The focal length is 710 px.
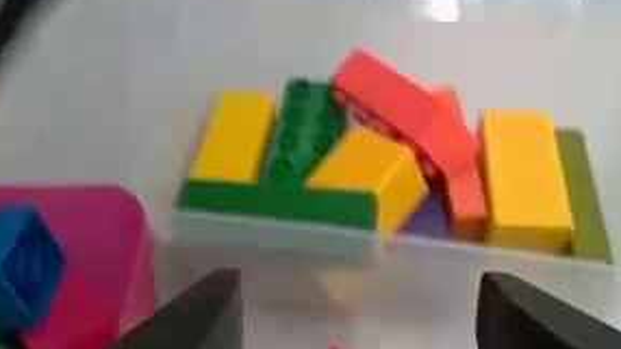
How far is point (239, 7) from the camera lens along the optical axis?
41.6cm

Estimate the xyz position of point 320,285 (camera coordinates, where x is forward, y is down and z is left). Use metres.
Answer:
(0.270, 0.042, -0.003)

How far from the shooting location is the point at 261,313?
289mm

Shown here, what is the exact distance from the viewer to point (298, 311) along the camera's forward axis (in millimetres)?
290

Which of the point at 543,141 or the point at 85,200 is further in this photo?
the point at 543,141

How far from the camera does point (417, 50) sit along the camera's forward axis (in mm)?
387

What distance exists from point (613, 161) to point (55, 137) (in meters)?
0.269

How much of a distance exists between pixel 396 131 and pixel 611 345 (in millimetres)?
210

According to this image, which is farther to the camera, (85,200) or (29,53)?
(29,53)

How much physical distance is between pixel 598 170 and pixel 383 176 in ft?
0.396

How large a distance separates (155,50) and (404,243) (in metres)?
0.217

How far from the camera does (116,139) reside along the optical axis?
35.3 centimetres

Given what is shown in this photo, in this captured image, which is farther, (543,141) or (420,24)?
(420,24)

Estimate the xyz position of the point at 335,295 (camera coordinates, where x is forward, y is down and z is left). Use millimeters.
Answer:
(275, 47, -9)

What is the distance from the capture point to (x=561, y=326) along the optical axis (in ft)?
0.280

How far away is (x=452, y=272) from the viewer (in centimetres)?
24.7

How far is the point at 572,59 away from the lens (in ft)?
1.243

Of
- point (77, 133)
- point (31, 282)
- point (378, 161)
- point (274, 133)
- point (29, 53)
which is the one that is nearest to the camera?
point (31, 282)

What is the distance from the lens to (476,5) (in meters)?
0.409

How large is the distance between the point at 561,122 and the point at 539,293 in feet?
0.898

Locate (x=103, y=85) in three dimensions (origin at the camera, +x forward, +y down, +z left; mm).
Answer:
(378, -47, 111)

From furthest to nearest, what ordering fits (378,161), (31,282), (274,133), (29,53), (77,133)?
1. (29,53)
2. (77,133)
3. (274,133)
4. (378,161)
5. (31,282)

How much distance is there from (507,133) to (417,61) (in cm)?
9.4
